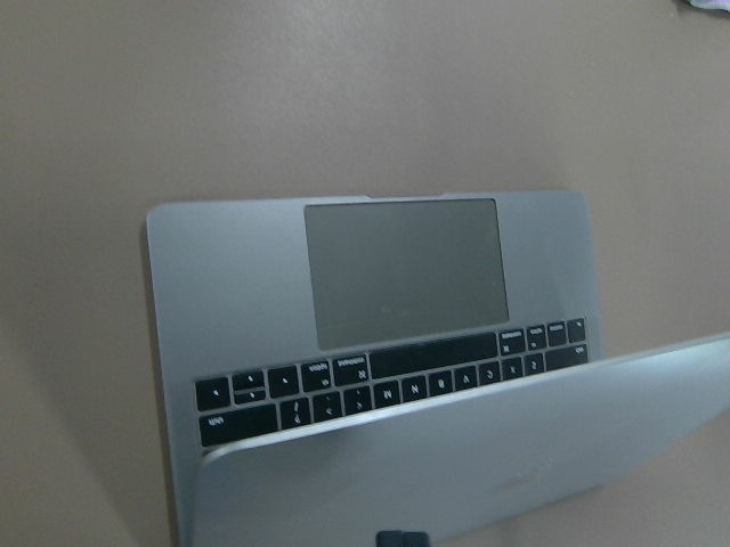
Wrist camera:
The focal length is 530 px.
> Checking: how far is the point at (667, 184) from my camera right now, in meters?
The camera is 0.447 meters from the point at (667, 184).
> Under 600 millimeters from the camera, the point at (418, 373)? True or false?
True.
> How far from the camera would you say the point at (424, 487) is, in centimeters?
25.5 centimeters or so.
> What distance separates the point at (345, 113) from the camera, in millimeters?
Maybe 331 millimeters.
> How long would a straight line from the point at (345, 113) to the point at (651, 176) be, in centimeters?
Best guess: 27.4 centimeters.
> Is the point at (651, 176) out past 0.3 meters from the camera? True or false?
True.
